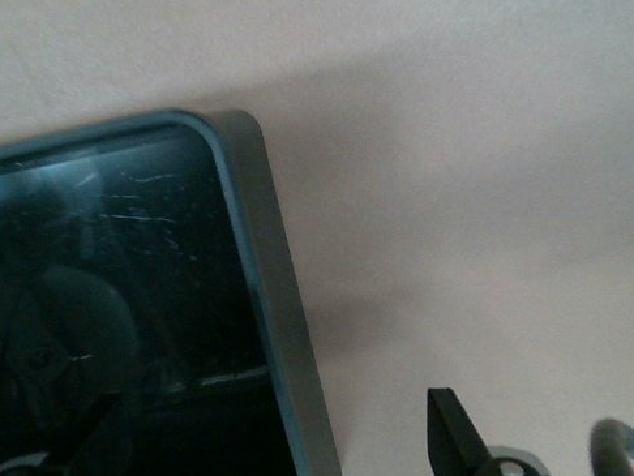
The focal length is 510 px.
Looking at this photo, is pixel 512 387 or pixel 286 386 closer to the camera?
pixel 286 386

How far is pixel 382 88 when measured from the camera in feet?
0.73

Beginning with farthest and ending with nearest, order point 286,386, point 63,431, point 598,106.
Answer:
point 63,431 > point 598,106 > point 286,386

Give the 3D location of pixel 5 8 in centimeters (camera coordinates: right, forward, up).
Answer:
(-14.1, 22.1, 10.4)

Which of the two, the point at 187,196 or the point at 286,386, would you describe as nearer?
the point at 286,386

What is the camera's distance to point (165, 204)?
0.24 meters

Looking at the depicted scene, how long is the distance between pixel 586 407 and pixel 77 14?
12.56 inches

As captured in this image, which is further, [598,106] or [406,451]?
[406,451]

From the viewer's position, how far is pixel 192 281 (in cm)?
24.8

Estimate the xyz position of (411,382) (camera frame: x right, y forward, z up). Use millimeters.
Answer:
(50, 273, -77)

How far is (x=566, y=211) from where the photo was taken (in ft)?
0.78

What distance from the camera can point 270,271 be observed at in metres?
0.18

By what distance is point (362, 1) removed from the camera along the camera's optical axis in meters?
0.21

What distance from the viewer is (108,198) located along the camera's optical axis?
0.24 meters

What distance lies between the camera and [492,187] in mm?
235

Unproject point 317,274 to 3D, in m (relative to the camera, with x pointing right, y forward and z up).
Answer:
(0.000, 0.255, -0.018)

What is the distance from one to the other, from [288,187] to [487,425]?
169 millimetres

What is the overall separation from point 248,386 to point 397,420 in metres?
0.08

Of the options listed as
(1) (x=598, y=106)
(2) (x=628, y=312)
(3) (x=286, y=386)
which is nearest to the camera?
(3) (x=286, y=386)

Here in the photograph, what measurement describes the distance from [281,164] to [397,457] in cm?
17.7

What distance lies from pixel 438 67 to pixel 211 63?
0.332ft

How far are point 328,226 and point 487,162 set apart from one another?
0.262 ft

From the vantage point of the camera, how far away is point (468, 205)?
23.9 centimetres
